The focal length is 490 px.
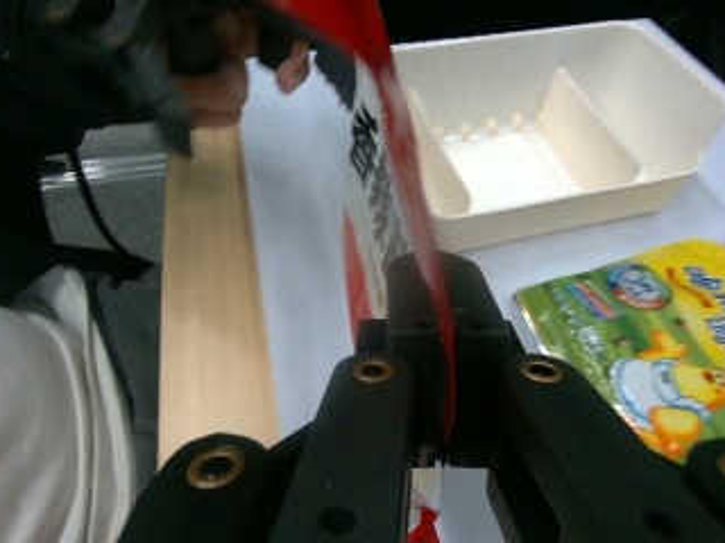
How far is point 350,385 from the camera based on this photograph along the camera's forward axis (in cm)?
6.9

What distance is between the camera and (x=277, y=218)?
39.1 cm

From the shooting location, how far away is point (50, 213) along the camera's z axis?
132.2 centimetres

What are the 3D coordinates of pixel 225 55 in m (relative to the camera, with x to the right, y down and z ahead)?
(-0.072, -0.115, 0.262)

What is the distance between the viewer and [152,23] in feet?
0.647

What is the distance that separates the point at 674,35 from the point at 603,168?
1.309 m

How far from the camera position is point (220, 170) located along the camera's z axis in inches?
17.69

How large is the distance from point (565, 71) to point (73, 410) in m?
0.448

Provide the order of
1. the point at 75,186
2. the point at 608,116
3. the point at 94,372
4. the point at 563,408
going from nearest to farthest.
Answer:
the point at 563,408 → the point at 94,372 → the point at 608,116 → the point at 75,186

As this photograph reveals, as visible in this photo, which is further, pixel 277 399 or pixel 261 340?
pixel 261 340

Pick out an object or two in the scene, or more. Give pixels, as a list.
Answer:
- packet (399, 204)

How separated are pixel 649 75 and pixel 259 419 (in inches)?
15.63

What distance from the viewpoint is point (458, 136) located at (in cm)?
43.8

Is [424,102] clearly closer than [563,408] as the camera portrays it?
No

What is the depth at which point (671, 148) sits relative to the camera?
0.376 metres

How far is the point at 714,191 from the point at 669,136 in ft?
0.240

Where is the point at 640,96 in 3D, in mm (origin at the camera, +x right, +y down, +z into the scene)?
(232, -147, 401)

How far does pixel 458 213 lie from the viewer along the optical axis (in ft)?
1.132
